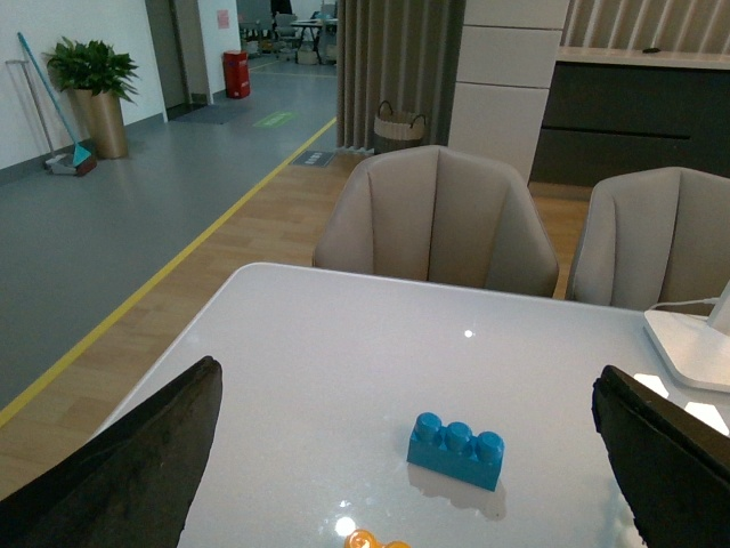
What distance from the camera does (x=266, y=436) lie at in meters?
0.516

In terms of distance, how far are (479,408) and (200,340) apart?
403 mm

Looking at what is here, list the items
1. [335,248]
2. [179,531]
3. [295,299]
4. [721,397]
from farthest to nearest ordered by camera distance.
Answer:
[335,248]
[295,299]
[721,397]
[179,531]

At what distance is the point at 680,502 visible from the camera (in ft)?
0.246

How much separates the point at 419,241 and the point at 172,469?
81.9 cm

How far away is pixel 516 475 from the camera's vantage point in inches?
18.76

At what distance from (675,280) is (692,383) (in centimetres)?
26.8

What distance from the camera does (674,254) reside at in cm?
79.3

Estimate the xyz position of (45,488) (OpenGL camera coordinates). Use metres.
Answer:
(-0.044, -0.029, -0.062)

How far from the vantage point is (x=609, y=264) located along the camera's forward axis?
809 millimetres

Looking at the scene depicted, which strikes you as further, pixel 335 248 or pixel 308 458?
pixel 335 248

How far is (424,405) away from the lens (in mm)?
562

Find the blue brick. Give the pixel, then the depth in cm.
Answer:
(456, 449), 44.7 cm

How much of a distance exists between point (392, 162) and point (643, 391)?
789 millimetres

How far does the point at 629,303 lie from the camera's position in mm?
828

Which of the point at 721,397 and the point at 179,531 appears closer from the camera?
the point at 179,531

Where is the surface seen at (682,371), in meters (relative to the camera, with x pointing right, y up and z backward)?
(0.429, -0.122, -0.608)

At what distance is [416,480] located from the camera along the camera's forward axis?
471 millimetres
